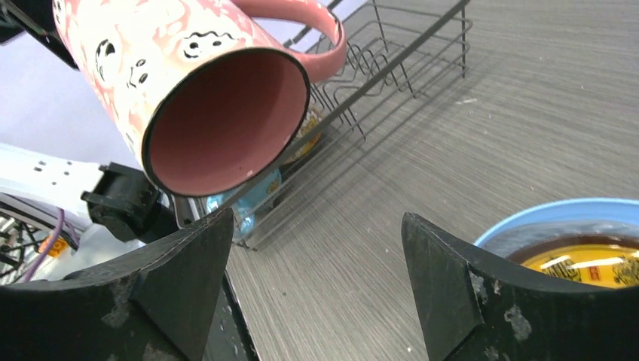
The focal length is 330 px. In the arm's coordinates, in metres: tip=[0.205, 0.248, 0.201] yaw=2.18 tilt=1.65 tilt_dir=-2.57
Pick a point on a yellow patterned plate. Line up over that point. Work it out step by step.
Yellow patterned plate: at (593, 259)
Where the gripper would land: (425, 341)
Gap right in the image ≈ 0.133 m
Gap up in the image ≈ 0.029 m
Image right, in the arm's axes = (cos(yaw), sin(yaw)) = (cos(2.18), sin(2.18)) = (-0.572, 0.820)
Image up, in the arm's axes = (-sin(yaw), cos(yaw)) = (-0.820, -0.572)
Move = gap right × image right + gap up × image up = 0.133 × (-0.572, 0.820) + 0.029 × (-0.820, -0.572) = (-0.100, 0.092) m
New position = tip + move = (0.205, 0.248) + (-0.100, 0.092) = (0.105, 0.340) m
Length of the move = √((-0.100)² + 0.092²) = 0.136 m
Lined up before the move (within 0.02 m)? 0.136 ≥ 0.02, so no
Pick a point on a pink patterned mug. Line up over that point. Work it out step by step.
Pink patterned mug: at (198, 134)
Where the gripper would land: (425, 341)
Gap right in the image ≈ -0.055 m
Gap up in the image ≈ 0.053 m
Image right, in the arm's axes = (cos(yaw), sin(yaw)) = (cos(2.18), sin(2.18)) = (-0.572, 0.820)
Image up, in the arm's axes = (-sin(yaw), cos(yaw)) = (-0.820, -0.572)
Move = gap right × image right + gap up × image up = -0.055 × (-0.572, 0.820) + 0.053 × (-0.820, -0.572) = (-0.012, -0.075) m
New position = tip + move = (0.205, 0.248) + (-0.012, -0.075) = (0.193, 0.173) m
Length of the move = √((-0.012)² + (-0.075)²) = 0.076 m
Lined up before the move (within 0.02 m)? 0.076 ≥ 0.02, so no
